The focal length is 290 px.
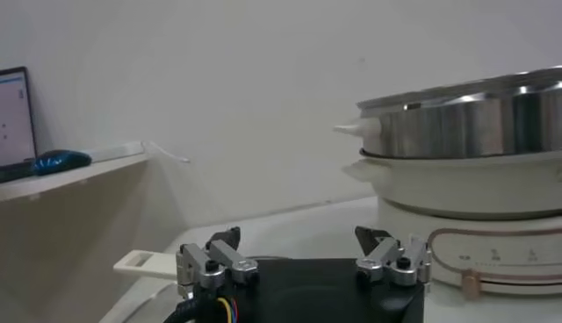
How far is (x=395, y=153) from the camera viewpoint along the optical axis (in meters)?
0.340

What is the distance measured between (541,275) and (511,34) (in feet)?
1.989

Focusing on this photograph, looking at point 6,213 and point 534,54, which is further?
point 6,213

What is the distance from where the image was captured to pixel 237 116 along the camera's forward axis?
703 mm

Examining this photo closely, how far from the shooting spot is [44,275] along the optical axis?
818mm

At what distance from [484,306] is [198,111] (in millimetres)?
641

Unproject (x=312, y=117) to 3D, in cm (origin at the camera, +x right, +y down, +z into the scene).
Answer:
(7.4, -11.8, 69.9)

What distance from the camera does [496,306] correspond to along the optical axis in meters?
0.291

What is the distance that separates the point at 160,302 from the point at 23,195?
0.233m

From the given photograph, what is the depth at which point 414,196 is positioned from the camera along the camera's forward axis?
13.00 inches

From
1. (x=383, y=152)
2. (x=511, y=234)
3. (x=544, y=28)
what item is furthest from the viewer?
(x=544, y=28)

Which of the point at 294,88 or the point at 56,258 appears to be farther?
the point at 56,258

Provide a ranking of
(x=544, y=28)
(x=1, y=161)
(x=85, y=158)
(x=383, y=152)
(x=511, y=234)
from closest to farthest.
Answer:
(x=511, y=234) < (x=383, y=152) < (x=85, y=158) < (x=544, y=28) < (x=1, y=161)

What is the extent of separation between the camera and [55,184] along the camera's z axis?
42.5cm

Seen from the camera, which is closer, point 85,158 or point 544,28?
point 85,158

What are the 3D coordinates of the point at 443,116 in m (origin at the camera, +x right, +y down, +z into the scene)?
(0.163, -0.050, 0.290)

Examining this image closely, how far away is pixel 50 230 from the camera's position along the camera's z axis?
0.783 meters

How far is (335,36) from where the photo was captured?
654mm

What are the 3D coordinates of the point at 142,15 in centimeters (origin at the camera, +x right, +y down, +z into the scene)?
(-31.7, -34.5, 65.8)

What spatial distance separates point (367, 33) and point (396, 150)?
42.4 cm

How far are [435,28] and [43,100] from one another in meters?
0.948

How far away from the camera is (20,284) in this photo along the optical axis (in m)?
0.828

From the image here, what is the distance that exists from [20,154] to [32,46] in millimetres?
266
